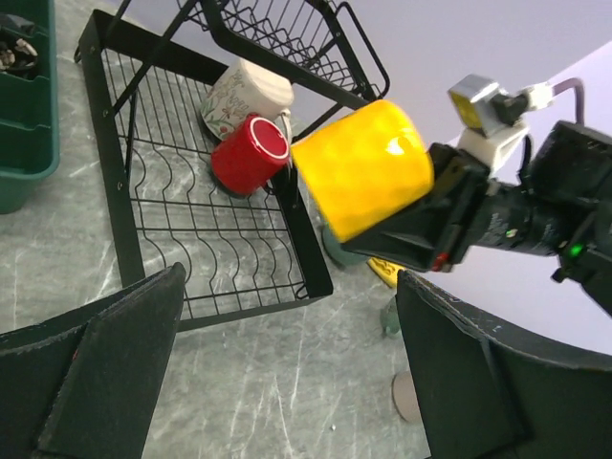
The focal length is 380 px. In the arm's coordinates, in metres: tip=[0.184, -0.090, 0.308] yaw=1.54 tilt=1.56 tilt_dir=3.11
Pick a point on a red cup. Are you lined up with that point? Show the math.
Red cup: at (253, 152)
Where the gripper would land if lowered straight down: (50, 406)
Error right in the picture ≈ 0.092 m
Error up in the picture ≈ 0.321 m
Picture right, in the arm's axes = (cos(yaw), sin(yaw)) = (cos(1.54), sin(1.54)) = (0.031, 1.000)
Picture up, in the arm's axes = (-sin(yaw), cos(yaw)) = (-1.000, 0.031)
Move = error right × picture right + error up × picture up = 0.092 × (0.031, 1.000) + 0.321 × (-1.000, 0.031) = (-0.318, 0.102) m
Target = tip + move = (0.184, -0.090) + (-0.318, 0.102) = (-0.134, 0.012) m
Distance to move = √((-0.318)² + 0.102²) = 0.334 m
Lined up (within 0.02 m)? 0.334 ≥ 0.02, so no
